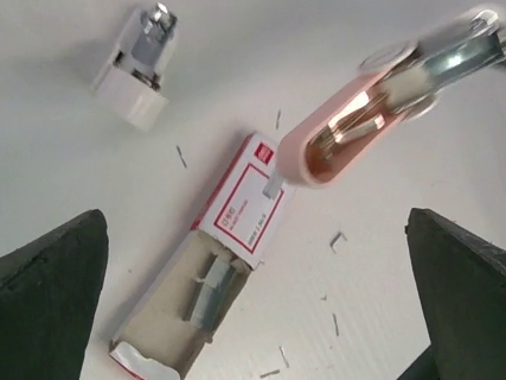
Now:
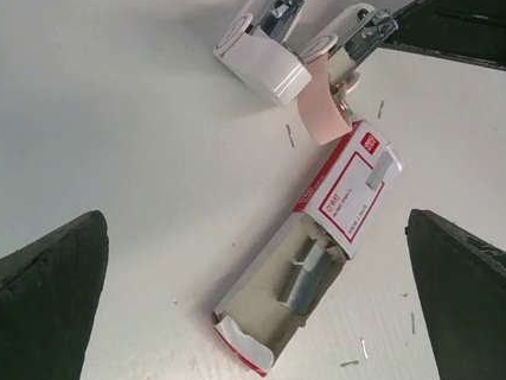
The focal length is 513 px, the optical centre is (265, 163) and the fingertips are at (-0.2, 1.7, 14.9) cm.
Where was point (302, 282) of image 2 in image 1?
[208, 299]
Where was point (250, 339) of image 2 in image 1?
[153, 362]
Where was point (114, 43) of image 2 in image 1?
out of view
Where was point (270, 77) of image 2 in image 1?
[122, 108]
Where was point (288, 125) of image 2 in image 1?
[178, 146]
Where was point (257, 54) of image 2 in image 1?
[112, 85]
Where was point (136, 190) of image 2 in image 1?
[14, 232]
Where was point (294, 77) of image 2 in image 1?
[147, 105]
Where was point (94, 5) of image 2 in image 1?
out of view
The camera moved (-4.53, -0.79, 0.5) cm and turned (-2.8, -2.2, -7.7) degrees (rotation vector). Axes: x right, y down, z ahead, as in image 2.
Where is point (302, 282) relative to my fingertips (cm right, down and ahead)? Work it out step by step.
Same point in image 1: (208, 299)
Lens distortion: small
Corrected for the turn = (208, 299) rotated by (2.8, 2.2, 7.7) degrees = (213, 265)
Parallax in x = 213 - 302 = -89 px
Pixels from centre = 213 - 265 = -52 px
Depth = (focal length · move right - pixels from centre · move ahead) / parallax = (513 · (-4.53) - (-52) · 0.5) / (-89) = (-2323.89 - (-26)) / (-89) = -2297.89 / (-89) = 25.8 cm
Right of the camera = (x - centre x) · depth / focal length = (302 - 265) · 25.8 / 513 = 1.9 cm
Down from the camera = (y - centre y) · depth / focal length = (282 - 163) · 25.8 / 513 = 6.0 cm
Offset = (right, down, depth) - fingertips = (1.9, 6.0, 25.8) - (-0.2, 1.7, 14.9) = (2.1, 4.3, 10.9) cm
Between the fingers? no
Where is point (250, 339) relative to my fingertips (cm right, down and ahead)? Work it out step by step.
Same point in image 1: (153, 362)
Lens distortion: small
Corrected for the turn = (153, 362) rotated by (2.8, 2.2, 7.7) degrees = (152, 317)
Parallax in x = 152 - 250 = -98 px
Pixels from centre = 152 - 265 = -113 px
Depth = (focal length · move right - pixels from centre · move ahead) / parallax = (513 · (-4.53) - (-113) · 0.5) / (-98) = (-2323.89 - (-56.5)) / (-98) = -2267.39 / (-98) = 23.1 cm
Right of the camera = (x - centre x) · depth / focal length = (250 - 265) · 23.1 / 513 = -0.7 cm
Down from the camera = (y - centre y) · depth / focal length = (339 - 163) · 23.1 / 513 = 7.9 cm
Offset = (right, down, depth) - fingertips = (-0.7, 7.9, 23.1) - (-0.2, 1.7, 14.9) = (-0.5, 6.2, 8.2) cm
Between the fingers? no
